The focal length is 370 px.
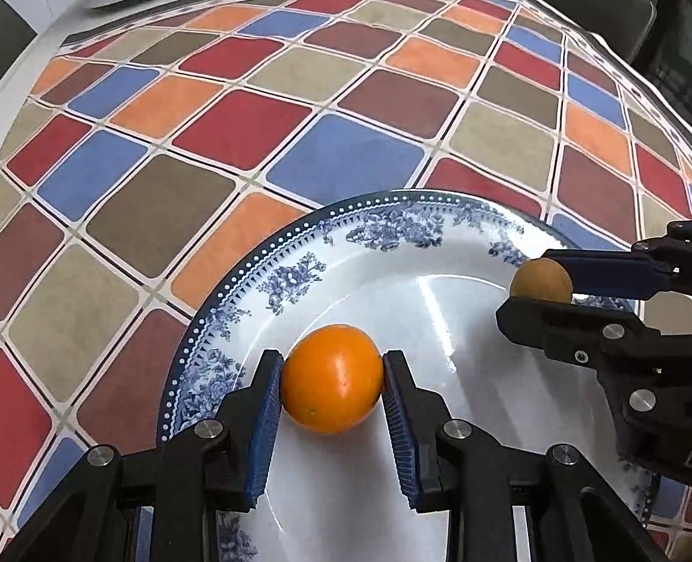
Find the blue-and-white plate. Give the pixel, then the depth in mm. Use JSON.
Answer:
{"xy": [396, 226], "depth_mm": 162}

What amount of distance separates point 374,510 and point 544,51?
0.436m

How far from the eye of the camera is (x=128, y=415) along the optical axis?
0.414ft

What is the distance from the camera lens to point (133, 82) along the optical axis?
0.779 feet

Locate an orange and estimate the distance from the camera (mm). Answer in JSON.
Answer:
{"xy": [332, 378], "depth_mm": 103}

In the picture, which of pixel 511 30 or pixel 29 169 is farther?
pixel 511 30

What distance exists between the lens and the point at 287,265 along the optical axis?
0.150 meters

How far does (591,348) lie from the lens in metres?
0.088

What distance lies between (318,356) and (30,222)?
0.210 m

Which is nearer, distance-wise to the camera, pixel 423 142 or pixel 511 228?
pixel 511 228

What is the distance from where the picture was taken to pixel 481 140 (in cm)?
21.1

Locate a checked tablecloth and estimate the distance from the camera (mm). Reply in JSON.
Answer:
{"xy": [240, 124], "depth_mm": 207}

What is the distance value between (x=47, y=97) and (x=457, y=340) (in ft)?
1.329

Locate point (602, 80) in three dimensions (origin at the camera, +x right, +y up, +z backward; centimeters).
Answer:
(29.1, 22.0, -29.2)

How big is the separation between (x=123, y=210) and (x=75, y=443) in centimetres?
12.5

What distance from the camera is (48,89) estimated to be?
0.246 metres

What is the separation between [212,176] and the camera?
0.187 metres

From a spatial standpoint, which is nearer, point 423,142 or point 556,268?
point 556,268

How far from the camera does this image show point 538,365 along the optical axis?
141mm

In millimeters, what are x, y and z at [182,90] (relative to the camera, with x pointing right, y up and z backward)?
(-121, 141, -228)
